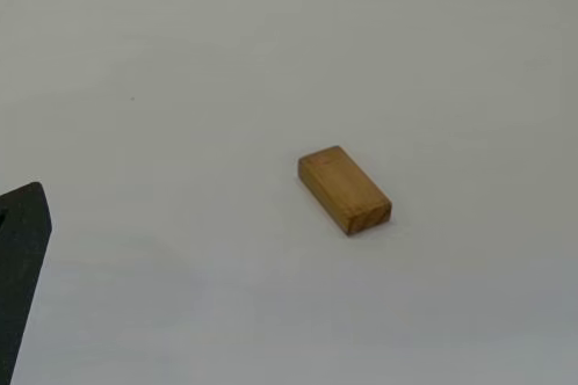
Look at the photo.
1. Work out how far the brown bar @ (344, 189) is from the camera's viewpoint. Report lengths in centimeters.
Around 42.9 centimeters.
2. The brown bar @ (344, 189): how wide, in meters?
0.033 meters or so.
